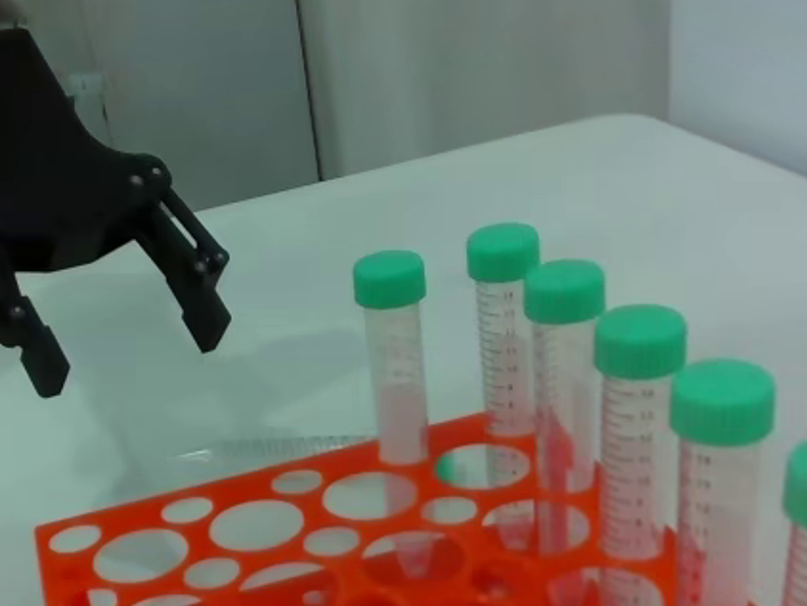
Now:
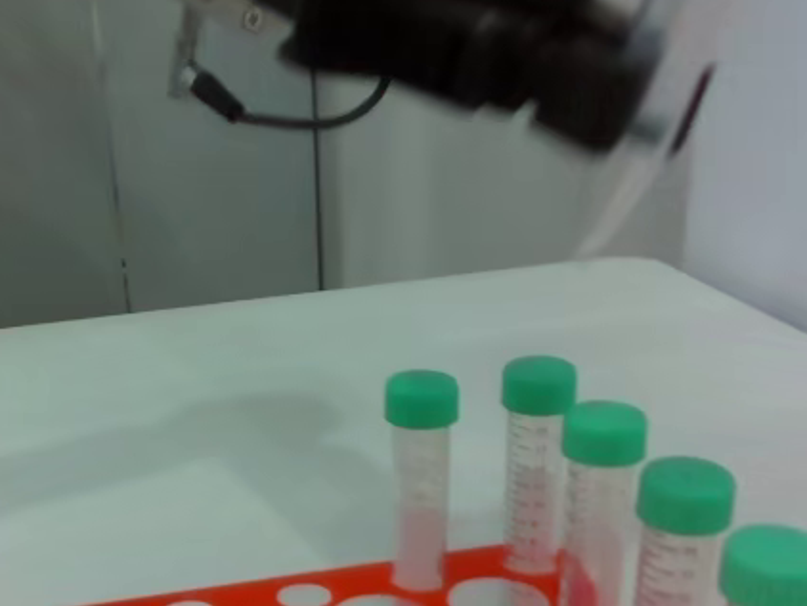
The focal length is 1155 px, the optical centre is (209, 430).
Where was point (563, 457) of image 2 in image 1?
[526, 319]
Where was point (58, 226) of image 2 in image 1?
hidden
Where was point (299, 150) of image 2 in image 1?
[282, 44]
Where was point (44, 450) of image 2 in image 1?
hidden
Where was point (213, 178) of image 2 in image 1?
[198, 84]
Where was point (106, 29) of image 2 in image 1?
out of view
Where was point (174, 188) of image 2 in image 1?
[160, 98]
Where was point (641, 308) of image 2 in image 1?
[628, 167]
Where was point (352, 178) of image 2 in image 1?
[339, 68]
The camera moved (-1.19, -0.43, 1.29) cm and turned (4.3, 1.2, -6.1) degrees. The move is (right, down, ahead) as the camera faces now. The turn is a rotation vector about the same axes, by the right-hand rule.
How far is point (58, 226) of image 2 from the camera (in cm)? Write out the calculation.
Match in image 1: hidden, so can't triangulate
Estimated depth ≈ 219.6 cm
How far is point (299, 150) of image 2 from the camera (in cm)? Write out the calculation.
Match in image 1: (282, 44)
Lens distortion: small
Without the rotation = (282, 44) rotated by (-4.3, -1.2, 6.1) degrees = (292, 147)
Disparity in x = 292 - 299 = -7 px, too small to triangulate
Estimated depth ≈ 218.0 cm
